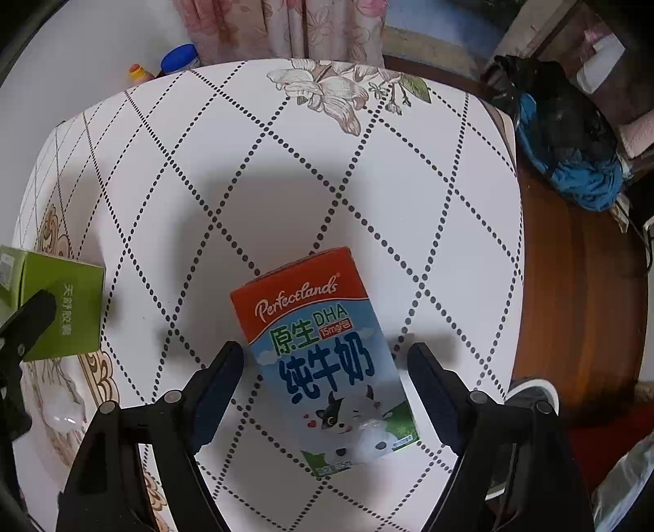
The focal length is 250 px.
the spot at (317, 236) depth estimate	5in.
the spot at (312, 308) camera distance	4in.
depth of the spot at (316, 176)	5in.
the spot at (184, 365) z-depth	5in.
